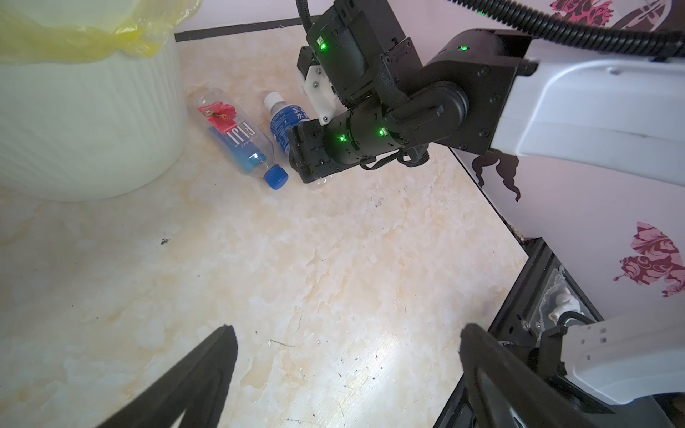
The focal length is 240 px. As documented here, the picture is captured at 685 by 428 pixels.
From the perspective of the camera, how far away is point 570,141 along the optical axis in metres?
0.142

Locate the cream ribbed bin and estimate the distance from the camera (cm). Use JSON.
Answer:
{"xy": [85, 122], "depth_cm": 19.7}

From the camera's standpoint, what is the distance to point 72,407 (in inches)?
9.06

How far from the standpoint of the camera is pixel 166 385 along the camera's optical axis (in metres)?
0.062

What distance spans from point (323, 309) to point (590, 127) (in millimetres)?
327

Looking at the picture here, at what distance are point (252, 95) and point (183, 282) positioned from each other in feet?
0.994

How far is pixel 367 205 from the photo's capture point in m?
0.435

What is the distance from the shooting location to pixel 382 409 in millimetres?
328

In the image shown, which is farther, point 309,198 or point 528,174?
point 528,174

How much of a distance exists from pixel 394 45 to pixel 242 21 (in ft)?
1.528

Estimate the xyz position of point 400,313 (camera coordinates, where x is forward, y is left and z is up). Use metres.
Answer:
(0.387, -0.088, -0.166)

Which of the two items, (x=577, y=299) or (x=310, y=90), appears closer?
(x=310, y=90)

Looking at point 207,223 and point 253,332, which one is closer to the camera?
point 253,332

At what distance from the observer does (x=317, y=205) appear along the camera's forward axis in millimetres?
399

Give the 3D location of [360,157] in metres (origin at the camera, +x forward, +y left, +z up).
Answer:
(0.265, -0.016, 0.048)

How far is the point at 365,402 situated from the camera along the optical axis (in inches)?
12.75

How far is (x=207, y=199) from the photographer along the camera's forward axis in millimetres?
339

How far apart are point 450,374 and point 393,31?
0.448m
